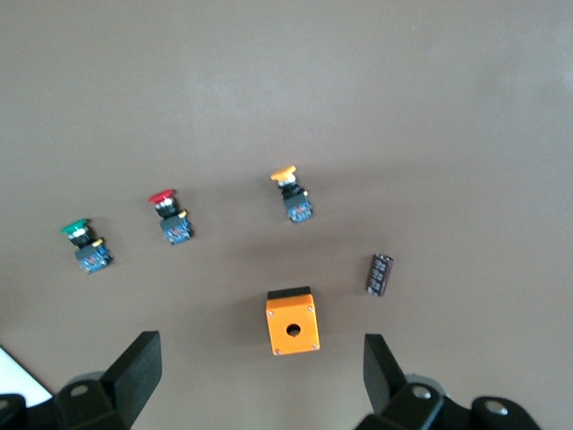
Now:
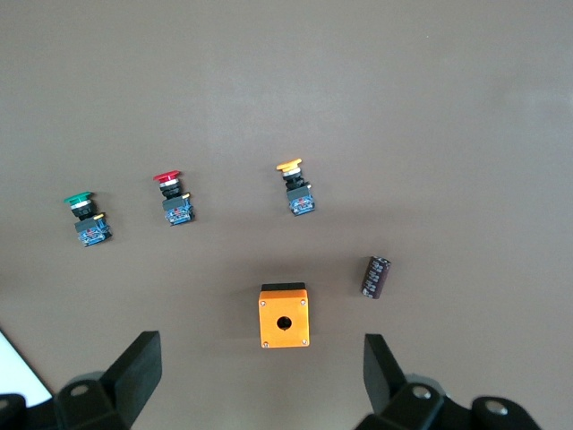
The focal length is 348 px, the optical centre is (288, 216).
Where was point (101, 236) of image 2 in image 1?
[103, 262]
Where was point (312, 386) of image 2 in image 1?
[326, 384]
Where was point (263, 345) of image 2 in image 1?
[275, 352]
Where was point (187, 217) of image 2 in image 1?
[186, 235]
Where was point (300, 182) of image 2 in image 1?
[296, 190]
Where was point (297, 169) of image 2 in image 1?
[292, 178]
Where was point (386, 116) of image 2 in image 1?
[377, 114]
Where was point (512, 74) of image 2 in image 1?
[502, 58]
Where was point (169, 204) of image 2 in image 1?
[167, 225]
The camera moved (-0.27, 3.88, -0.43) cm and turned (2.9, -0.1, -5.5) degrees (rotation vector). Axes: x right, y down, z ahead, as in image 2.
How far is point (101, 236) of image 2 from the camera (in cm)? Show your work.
Same point in image 1: (103, 262)
Lens distortion: small
Corrected for the turn = (103, 262) rotated by (-2.9, 0.1, 5.5) degrees = (98, 262)
Parallax in y = 262 - 236 = 26 px
Pixels from centre = 262 - 216 = 46 px
Depth = (focal length * move down - pixels from centre * move ahead) / parallax = (348 * 3.88 - 46 * (-0.43)) / 26 = (1350.24 - (-19.78)) / 26 = 1370.02 / 26 = 52.7 cm
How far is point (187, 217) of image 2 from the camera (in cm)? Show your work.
Same point in image 1: (186, 235)
Lens distortion: small
Corrected for the turn = (186, 235) rotated by (-2.9, 0.1, 5.5) degrees = (184, 243)
Parallax in y = 243 - 217 = 26 px
Pixels from centre = 243 - 216 = 27 px
Depth = (focal length * move down - pixels from centre * move ahead) / parallax = (348 * 3.88 - 27 * (-0.43)) / 26 = (1350.24 - (-11.61)) / 26 = 1361.85 / 26 = 52.4 cm
